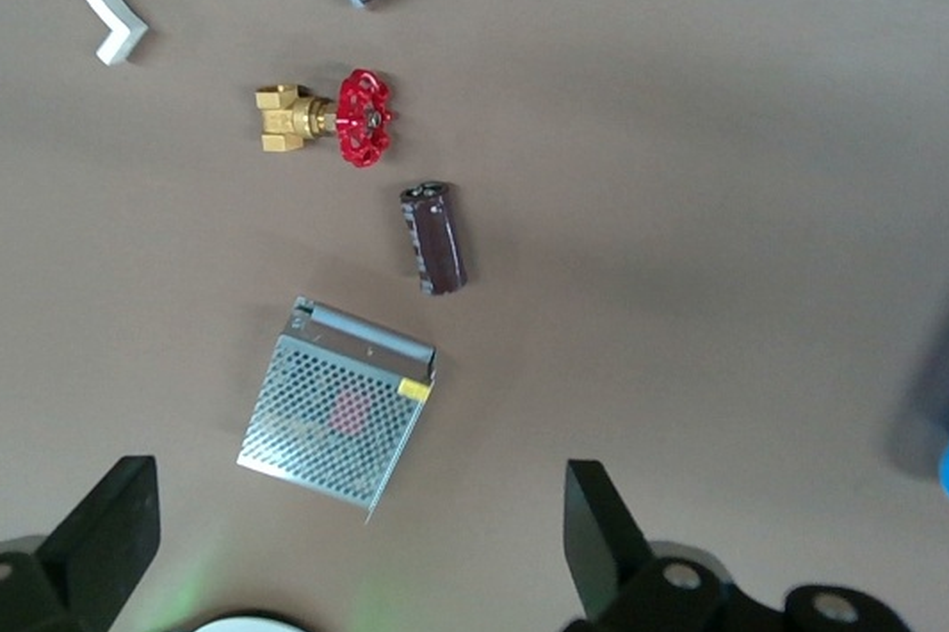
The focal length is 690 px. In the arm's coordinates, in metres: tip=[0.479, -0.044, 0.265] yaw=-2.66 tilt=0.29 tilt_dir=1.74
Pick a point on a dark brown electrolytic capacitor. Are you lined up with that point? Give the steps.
Dark brown electrolytic capacitor: at (428, 210)
Spot straight below the gripper: (425, 182)
Error right in the picture ≈ 0.003 m
Error up in the picture ≈ -0.012 m
Picture right, in the arm's axes = (cos(yaw), sin(yaw)) = (cos(-2.66), sin(-2.66)) = (-0.886, -0.463)
Picture up, in the arm's axes = (-sin(yaw), cos(yaw)) = (0.463, -0.886)
Move = error right × picture right + error up × picture up = 0.003 × (-0.886, -0.463) + (-0.012) × (0.463, -0.886) = (-0.008, 0.009) m
Goal = tip + move = (0.479, -0.044) + (-0.008, 0.009) = (0.471, -0.035) m
Length of the move = √((-0.008)² + 0.009²) = 0.012 m
Lined up (within 0.02 m)? 0.012 < 0.02, so yes
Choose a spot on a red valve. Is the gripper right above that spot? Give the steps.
Red valve: at (360, 113)
Spot straight below the gripper: (425, 182)
Error right in the picture ≈ -0.031 m
Error up in the picture ≈ 0.048 m
Picture right, in the arm's axes = (cos(yaw), sin(yaw)) = (cos(-2.66), sin(-2.66)) = (-0.886, -0.463)
Picture up, in the arm's axes = (-sin(yaw), cos(yaw)) = (0.463, -0.886)
Move = error right × picture right + error up × picture up = -0.031 × (-0.886, -0.463) + 0.048 × (0.463, -0.886) = (0.050, -0.028) m
Goal = tip + move = (0.479, -0.044) + (0.050, -0.028) = (0.529, -0.072) m
Length of the move = √(0.050² + (-0.028)²) = 0.057 m
Lined up (within 0.02 m)? 0.057 ≥ 0.02, so no
